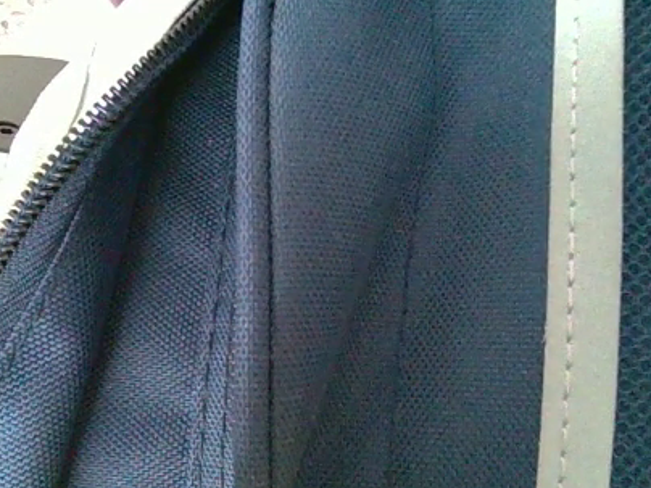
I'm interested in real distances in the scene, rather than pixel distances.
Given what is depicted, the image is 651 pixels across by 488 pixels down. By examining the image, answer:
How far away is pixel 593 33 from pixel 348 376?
0.223 feet

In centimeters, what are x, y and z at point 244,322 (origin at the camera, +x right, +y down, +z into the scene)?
(-1.0, 1.0, 8.1)

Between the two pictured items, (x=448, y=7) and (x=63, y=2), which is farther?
(x=63, y=2)

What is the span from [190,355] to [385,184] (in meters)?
0.041

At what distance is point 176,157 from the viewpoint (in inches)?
4.12

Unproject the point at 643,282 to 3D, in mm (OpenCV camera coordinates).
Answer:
(51, 6, 107)

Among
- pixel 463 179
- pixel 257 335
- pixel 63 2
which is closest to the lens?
pixel 257 335

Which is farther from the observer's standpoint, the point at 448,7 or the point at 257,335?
the point at 448,7

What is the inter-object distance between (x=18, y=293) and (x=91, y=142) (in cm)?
2.5

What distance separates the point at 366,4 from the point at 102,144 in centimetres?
4.5

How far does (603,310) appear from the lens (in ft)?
0.345

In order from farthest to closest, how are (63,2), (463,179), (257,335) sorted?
(63,2) > (463,179) > (257,335)

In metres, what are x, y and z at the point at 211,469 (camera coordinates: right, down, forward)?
(-0.018, 0.035, 0.095)

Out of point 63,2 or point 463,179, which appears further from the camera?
point 63,2

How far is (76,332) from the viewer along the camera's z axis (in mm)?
85

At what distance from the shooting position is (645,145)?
109 mm

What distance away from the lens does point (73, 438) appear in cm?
9.6

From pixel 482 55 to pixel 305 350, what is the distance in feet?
0.202

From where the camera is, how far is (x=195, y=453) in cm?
9.6

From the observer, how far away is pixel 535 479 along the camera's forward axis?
104mm

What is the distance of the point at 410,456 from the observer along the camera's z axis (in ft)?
0.344

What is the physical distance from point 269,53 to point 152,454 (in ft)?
0.207

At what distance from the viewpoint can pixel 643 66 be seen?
0.110m
